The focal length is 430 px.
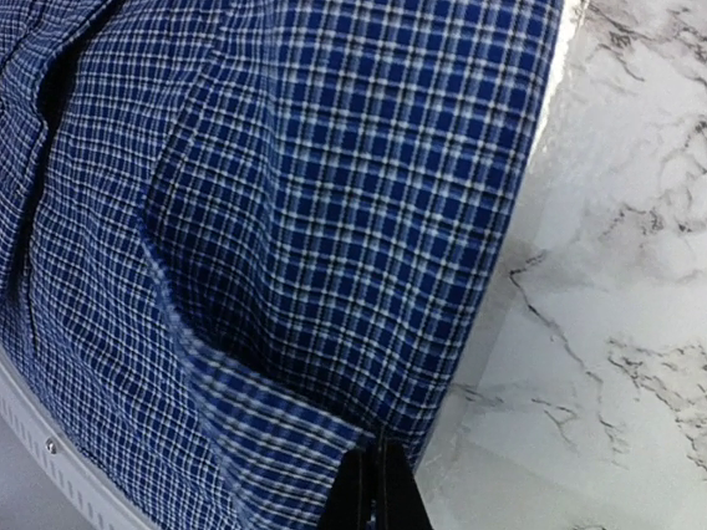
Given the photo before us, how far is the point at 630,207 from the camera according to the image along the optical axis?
0.289 ft

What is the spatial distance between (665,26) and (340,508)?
132 mm

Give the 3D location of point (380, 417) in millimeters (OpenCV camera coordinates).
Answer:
(7, 40, 108)

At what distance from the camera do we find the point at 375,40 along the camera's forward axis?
9.0 cm

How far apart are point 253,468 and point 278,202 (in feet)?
0.240

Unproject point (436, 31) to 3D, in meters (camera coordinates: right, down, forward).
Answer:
(0.019, -0.053, 0.086)

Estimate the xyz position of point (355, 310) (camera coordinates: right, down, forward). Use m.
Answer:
(0.000, 0.012, 0.109)

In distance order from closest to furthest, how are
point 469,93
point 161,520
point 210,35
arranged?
point 469,93 → point 210,35 → point 161,520

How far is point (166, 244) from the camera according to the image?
0.125 meters

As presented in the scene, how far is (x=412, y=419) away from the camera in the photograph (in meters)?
0.104

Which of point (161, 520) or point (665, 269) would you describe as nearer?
point (665, 269)

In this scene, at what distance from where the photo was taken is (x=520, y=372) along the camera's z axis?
4.07 inches

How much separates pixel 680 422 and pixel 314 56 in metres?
0.134

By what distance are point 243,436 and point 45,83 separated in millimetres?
159

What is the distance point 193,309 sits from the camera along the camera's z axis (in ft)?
0.407

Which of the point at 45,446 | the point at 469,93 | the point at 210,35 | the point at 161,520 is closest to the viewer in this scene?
the point at 469,93

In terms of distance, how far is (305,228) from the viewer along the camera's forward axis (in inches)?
4.15

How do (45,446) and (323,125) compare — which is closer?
(323,125)

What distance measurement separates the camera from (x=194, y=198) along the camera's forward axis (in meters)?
0.125

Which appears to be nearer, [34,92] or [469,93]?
[469,93]

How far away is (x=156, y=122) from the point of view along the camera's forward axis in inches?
5.26

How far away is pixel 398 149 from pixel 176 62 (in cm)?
9.3

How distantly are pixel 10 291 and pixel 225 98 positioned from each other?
182 mm
